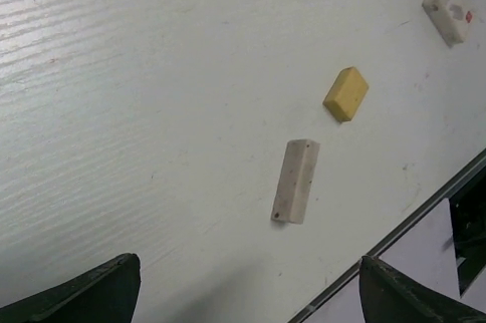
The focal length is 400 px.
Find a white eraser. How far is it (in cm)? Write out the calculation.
Location: (447, 7)
Endpoints: (431, 19), (464, 0)
Size in pixels = sqrt((464 - 431)^2 + (19 - 0)^2) = 38 px
Actual size ≈ 3.4 cm
Distance = focal length * actual size / size in pixels = 400 * 3.4 / 38 = 35.8 cm
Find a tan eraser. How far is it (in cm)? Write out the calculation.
Location: (346, 93)
Endpoints: (333, 117), (359, 72)
Size in pixels = sqrt((359 - 333)^2 + (117 - 72)^2) = 52 px
Actual size ≈ 3.7 cm
Distance = focal length * actual size / size in pixels = 400 * 3.7 / 52 = 28.5 cm
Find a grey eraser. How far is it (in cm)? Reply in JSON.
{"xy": [295, 181], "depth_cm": 25.1}
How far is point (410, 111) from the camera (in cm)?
34.2
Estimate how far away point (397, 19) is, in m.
0.320
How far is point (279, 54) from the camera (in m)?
0.253
